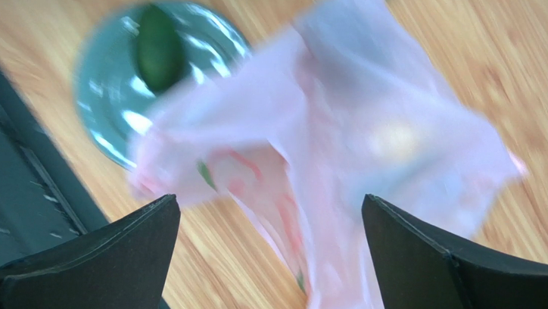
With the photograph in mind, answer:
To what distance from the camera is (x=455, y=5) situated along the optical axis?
459mm

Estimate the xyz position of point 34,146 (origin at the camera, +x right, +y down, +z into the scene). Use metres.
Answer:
(-0.289, -0.010, 0.389)

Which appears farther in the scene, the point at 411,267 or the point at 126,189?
the point at 126,189

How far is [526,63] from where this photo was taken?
474 millimetres

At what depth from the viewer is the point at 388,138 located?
1.245ft

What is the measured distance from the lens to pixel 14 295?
0.054m

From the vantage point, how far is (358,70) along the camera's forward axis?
1.166ft

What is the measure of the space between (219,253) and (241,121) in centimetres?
22.6

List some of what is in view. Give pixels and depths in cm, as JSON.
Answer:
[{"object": "bag", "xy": [333, 119], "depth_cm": 38.5}]

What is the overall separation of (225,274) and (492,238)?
1.252 feet

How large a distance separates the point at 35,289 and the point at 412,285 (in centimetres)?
9.4

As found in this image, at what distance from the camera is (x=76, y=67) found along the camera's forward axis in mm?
392

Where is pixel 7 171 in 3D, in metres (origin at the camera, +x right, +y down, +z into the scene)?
(-0.314, 0.020, 0.379)

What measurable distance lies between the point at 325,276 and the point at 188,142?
232mm

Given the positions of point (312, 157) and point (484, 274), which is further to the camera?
point (312, 157)

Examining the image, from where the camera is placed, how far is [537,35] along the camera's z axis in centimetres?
47.6

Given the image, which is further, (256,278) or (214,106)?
(256,278)

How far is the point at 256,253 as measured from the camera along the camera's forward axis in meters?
0.420
